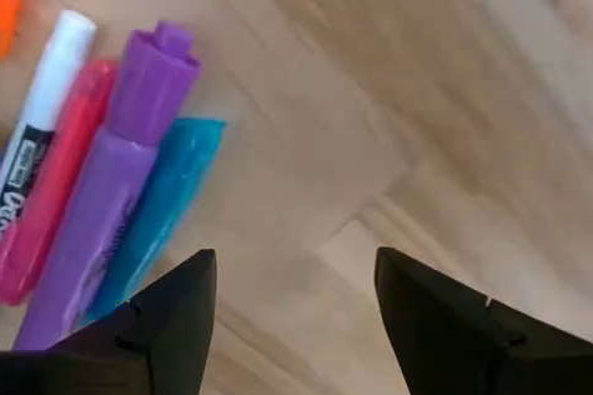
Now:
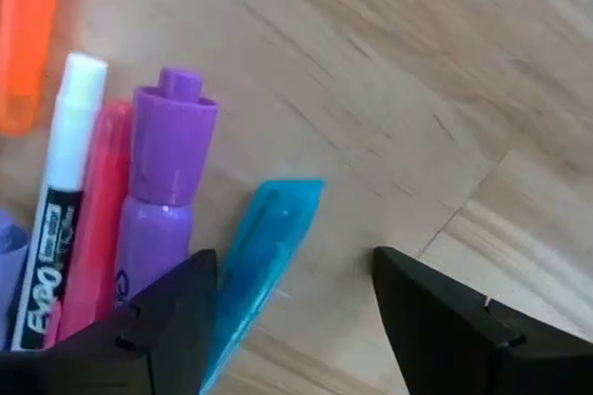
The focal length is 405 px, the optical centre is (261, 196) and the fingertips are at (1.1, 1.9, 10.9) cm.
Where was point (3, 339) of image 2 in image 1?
out of view
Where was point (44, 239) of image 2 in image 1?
[15, 168]
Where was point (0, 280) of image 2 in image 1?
out of view
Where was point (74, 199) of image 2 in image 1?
[46, 137]
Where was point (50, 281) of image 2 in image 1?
[15, 204]
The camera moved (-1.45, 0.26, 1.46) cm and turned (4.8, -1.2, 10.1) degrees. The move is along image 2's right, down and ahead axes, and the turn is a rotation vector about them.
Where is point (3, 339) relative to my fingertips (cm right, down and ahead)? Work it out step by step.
In image 1: out of view, so can't triangulate
Estimated depth ≈ 10.8 cm
Right of the camera = (x − centre x) × depth ÷ focal length = (3 − 261) × 10.8 ÷ 405 = -6.9 cm
Down from the camera = (y − centre y) × depth ÷ focal length = (339 − 196) × 10.8 ÷ 405 = 3.8 cm
From the fingertips = (right, down, depth) − fingertips = (-6.9, 3.8, 10.8) − (1.1, 1.9, 10.9) = (-8.0, 1.9, -0.1) cm
Between the fingers? no
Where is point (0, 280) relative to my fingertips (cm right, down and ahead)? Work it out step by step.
In image 1: out of view, so can't triangulate
Estimated depth ≈ 10.1 cm
Right of the camera = (x − centre x) × depth ÷ focal length = (0 − 261) × 10.1 ÷ 405 = -6.5 cm
Down from the camera = (y − centre y) × depth ÷ focal length = (280 − 196) × 10.1 ÷ 405 = 2.1 cm
From the fingertips = (right, down, depth) − fingertips = (-6.5, 2.1, 10.1) − (1.1, 1.9, 10.9) = (-7.6, 0.2, -0.8) cm
Between the fingers? no
